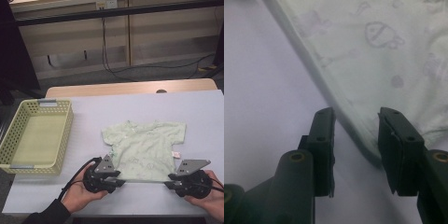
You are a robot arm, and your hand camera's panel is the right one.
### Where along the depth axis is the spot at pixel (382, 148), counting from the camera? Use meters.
The camera is separated from the spot at pixel (382, 148) by 0.09 meters.

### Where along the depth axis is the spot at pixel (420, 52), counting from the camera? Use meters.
The camera is separated from the spot at pixel (420, 52) by 0.14 meters.

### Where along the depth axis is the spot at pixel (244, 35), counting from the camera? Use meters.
The camera is separated from the spot at pixel (244, 35) by 0.15 meters.

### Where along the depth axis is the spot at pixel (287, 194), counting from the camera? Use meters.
The camera is separated from the spot at pixel (287, 194) by 0.05 meters.

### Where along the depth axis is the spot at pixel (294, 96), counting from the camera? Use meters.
The camera is separated from the spot at pixel (294, 96) by 0.12 meters.

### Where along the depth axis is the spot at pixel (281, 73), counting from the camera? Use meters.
The camera is separated from the spot at pixel (281, 73) by 0.13 meters.

